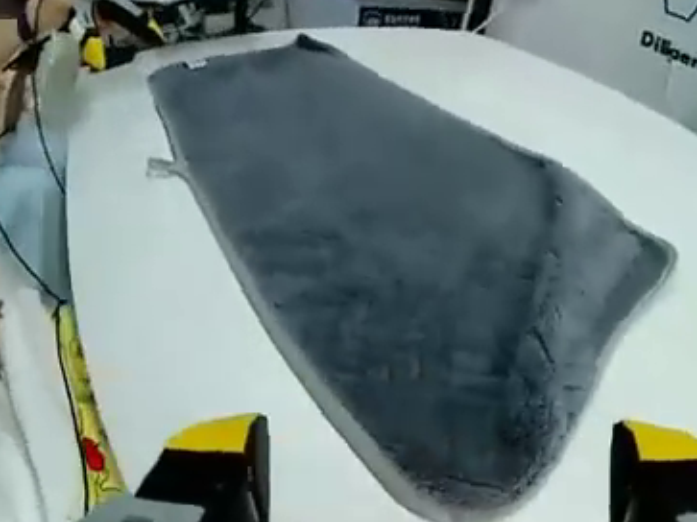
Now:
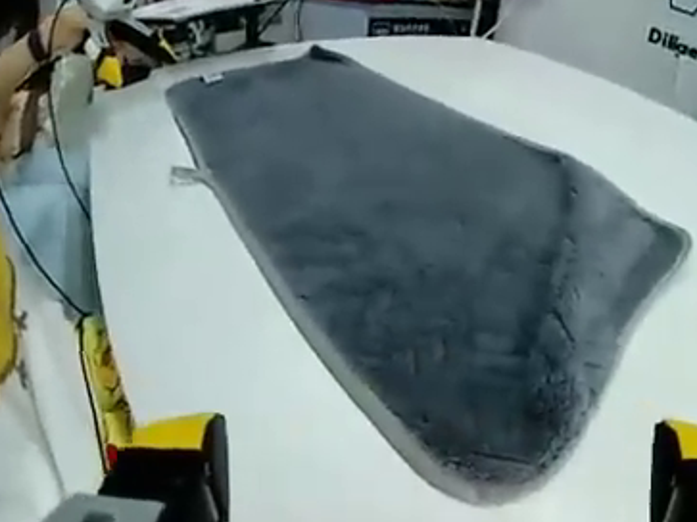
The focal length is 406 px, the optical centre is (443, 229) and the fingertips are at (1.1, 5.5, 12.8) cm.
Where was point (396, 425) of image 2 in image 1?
[370, 445]
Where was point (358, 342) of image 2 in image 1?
[332, 356]
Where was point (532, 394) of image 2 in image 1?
[510, 419]
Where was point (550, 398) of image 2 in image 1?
[527, 422]
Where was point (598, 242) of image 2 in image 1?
[581, 258]
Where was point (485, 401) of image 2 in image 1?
[460, 423]
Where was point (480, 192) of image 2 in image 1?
[462, 198]
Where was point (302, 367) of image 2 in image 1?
[274, 378]
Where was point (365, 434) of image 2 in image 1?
[339, 453]
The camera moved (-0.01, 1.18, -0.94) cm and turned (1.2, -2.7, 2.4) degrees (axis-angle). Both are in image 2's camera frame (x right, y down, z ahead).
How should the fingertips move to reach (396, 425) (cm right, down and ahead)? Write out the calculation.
In image 1: (370, 445)
Lens distortion: too large to triangulate
Depth by eye ≈ 17.5 cm
Right of the camera ≈ -2.2 cm
Down from the camera ≈ 9.3 cm
From the fingertips = (right, down, depth) − fingertips = (-2.2, 9.3, 17.5) − (1.1, 5.5, 12.8) = (-3.3, 3.8, 4.7) cm
Is that point where the fingertips would close? no
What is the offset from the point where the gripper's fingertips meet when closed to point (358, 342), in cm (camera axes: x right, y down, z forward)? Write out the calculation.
In image 1: (332, 356)
Lens distortion: too large to triangulate
Depth by eye ≈ 21.1 cm
Right of the camera ≈ -4.6 cm
Down from the camera ≈ 6.2 cm
From the fingertips = (right, down, depth) − fingertips = (-4.6, 6.2, 21.1) − (1.1, 5.5, 12.8) = (-5.7, 0.7, 8.3) cm
Is that point where the fingertips would close? no
